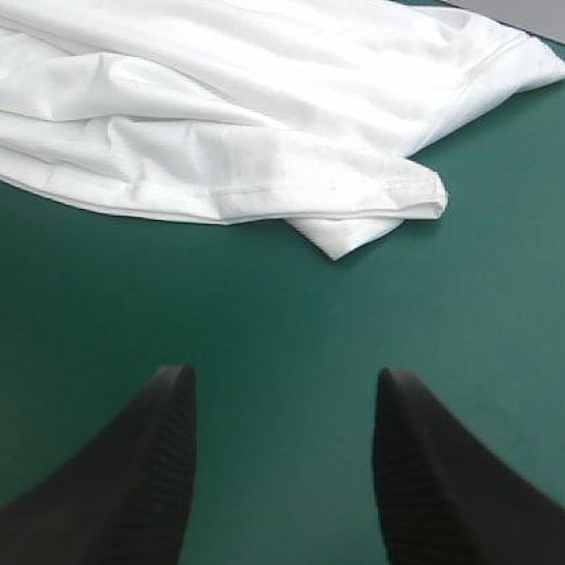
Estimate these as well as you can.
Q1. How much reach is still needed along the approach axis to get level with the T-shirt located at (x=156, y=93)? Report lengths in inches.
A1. 12.4 inches

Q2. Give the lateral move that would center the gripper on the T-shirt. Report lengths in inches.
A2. left 3.0 inches

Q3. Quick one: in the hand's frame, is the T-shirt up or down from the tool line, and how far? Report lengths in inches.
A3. up 0.4 inches

